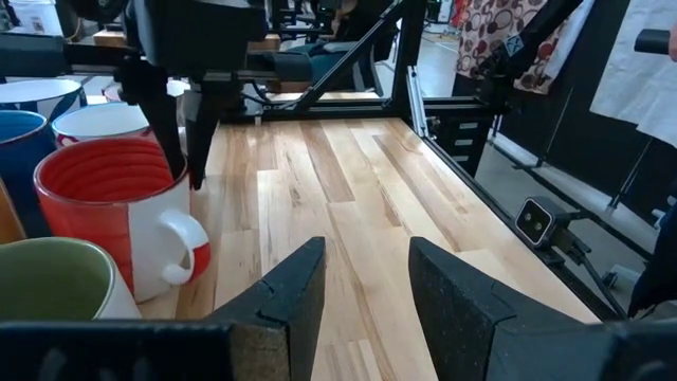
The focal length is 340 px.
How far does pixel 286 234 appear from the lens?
0.41 metres

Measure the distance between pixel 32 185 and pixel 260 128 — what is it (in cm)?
43.3

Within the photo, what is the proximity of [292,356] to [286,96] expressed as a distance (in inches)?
30.24

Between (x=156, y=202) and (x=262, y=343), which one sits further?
(x=156, y=202)

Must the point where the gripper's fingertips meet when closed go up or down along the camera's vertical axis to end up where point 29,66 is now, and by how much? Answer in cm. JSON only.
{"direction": "up", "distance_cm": 8.4}

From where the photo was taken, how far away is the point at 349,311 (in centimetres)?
32.0

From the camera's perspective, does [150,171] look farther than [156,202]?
Yes

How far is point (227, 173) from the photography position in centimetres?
52.1

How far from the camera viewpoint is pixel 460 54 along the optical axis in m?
2.72

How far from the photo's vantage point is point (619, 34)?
5.690 ft

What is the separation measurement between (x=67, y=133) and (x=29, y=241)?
116 mm

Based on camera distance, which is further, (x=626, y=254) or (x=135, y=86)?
(x=626, y=254)

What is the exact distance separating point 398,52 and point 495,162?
6.383 ft

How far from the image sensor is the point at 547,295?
1.146ft

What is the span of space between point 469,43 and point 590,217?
152.2 centimetres

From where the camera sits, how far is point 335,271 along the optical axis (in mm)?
362

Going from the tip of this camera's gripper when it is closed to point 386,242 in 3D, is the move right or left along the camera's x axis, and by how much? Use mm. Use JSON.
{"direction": "right", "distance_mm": 44}

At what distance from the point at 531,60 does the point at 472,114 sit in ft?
0.53

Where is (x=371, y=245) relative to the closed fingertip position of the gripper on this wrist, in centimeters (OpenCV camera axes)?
(2.6, 4.1, 29.2)

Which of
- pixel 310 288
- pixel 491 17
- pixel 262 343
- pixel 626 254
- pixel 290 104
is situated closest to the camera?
pixel 262 343

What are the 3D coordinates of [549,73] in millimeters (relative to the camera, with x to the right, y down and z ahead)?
(1285, -738, 2090)

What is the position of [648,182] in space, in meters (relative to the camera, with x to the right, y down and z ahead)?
(1.553, -0.055, 1.707)

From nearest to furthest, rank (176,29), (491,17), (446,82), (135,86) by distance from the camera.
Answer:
(176,29), (135,86), (491,17), (446,82)

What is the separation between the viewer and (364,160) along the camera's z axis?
58.0 cm

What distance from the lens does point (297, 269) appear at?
3.17 inches

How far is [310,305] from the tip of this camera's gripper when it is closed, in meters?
0.04

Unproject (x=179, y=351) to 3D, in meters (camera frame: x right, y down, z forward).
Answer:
(-0.017, 0.016, 0.035)
